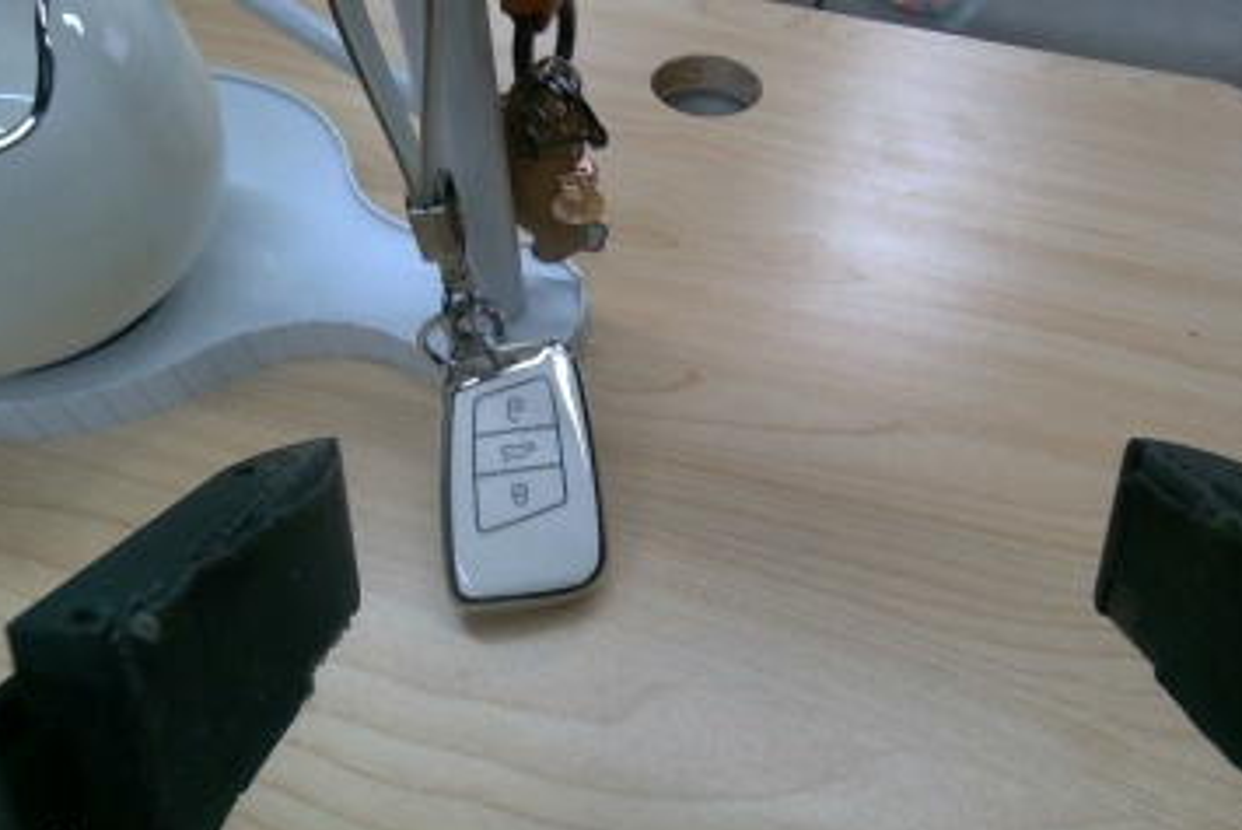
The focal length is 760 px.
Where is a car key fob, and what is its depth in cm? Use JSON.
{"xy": [523, 499], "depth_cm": 18.6}
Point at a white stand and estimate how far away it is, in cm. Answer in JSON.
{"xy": [313, 285], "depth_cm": 23.8}
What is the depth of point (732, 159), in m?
0.305
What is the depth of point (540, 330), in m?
0.233
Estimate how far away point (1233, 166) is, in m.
0.316
